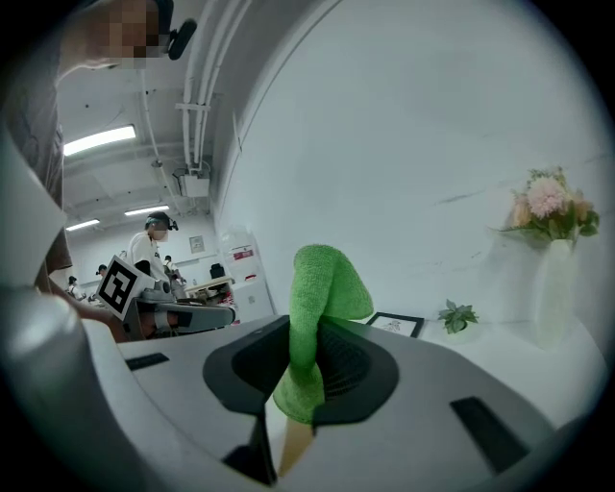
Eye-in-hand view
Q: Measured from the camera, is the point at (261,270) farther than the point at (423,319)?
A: yes
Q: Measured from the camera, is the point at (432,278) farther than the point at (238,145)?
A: no
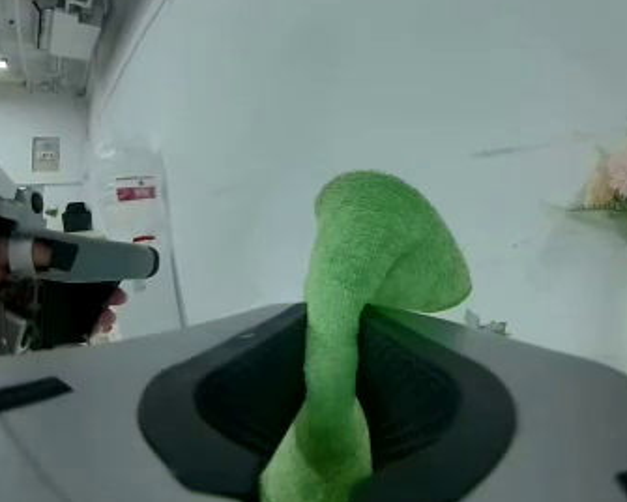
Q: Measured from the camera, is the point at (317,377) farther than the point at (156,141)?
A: no
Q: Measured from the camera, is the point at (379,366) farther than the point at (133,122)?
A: no
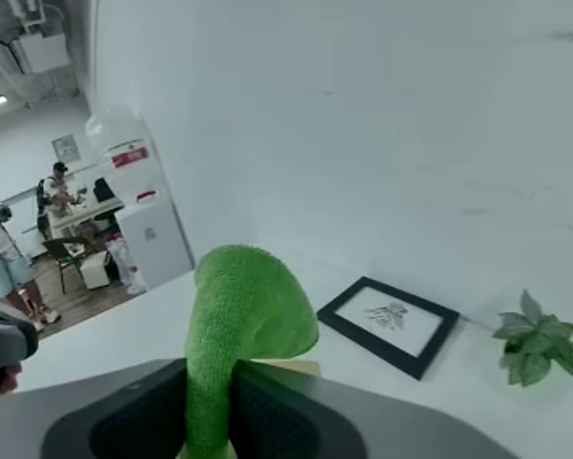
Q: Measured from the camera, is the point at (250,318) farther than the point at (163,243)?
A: no
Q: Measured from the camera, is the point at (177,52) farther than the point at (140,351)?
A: yes
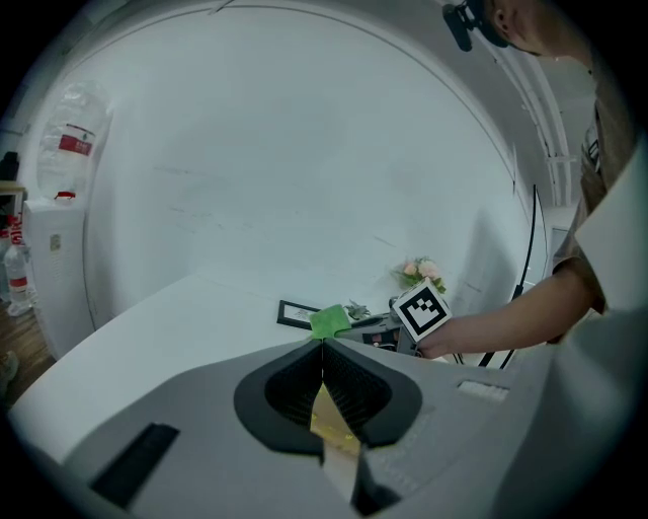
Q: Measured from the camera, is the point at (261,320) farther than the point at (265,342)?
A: yes
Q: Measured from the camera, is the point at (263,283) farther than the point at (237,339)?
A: yes
